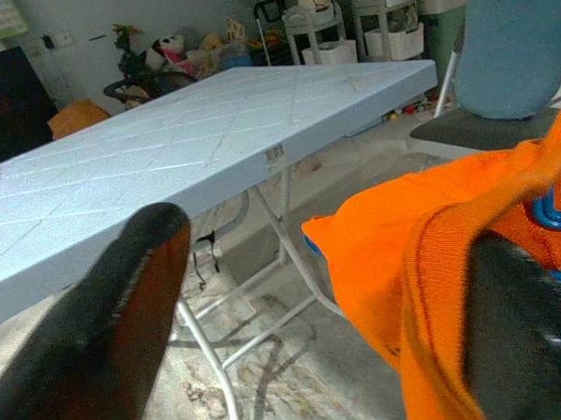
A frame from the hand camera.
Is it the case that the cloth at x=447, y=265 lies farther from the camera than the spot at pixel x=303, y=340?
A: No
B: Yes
A
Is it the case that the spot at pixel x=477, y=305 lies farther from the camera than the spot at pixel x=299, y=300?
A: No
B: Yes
A
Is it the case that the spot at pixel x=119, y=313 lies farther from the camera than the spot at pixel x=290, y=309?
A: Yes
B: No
B
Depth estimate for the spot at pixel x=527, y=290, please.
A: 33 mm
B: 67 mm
B
